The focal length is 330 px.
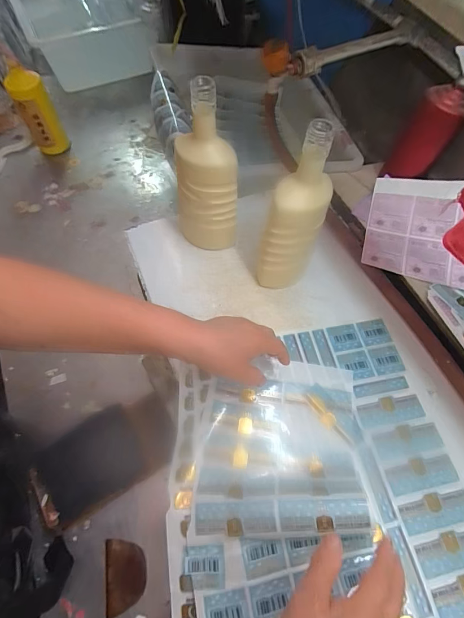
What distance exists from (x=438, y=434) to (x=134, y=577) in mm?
471

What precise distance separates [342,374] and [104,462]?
39.0 cm

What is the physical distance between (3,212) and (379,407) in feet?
2.870

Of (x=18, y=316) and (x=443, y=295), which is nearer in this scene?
(x=18, y=316)

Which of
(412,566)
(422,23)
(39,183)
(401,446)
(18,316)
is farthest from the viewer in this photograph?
(39,183)

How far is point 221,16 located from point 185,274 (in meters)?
0.411

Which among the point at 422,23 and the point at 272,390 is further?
the point at 422,23

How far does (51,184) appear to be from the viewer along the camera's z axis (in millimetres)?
810

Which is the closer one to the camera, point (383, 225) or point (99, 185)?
point (383, 225)

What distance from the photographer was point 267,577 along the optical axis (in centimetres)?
35.5

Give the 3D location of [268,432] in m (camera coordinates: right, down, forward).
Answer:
(0.051, 0.170, 0.443)

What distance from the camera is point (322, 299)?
555 mm

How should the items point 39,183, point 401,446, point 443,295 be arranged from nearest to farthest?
point 401,446, point 443,295, point 39,183

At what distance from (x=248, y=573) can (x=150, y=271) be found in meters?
0.449

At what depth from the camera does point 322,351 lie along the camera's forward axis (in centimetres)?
50.5

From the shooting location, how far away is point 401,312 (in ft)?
1.779

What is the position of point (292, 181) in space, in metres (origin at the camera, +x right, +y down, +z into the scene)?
(0.077, -0.162, 0.421)

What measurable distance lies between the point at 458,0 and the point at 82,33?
983 mm

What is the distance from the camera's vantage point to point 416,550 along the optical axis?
0.372 metres

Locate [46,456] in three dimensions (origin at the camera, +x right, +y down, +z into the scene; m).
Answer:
(-0.276, 0.221, 0.485)

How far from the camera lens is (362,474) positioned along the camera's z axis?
0.415 metres

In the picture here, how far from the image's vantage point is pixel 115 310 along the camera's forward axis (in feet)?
1.079

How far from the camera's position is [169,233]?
2.003 feet
